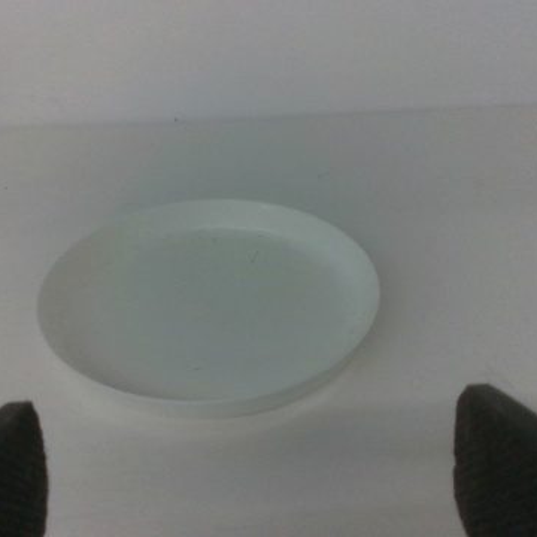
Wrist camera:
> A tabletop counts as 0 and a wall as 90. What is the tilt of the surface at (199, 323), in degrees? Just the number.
1
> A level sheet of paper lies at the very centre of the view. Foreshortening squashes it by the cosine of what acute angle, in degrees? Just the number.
57
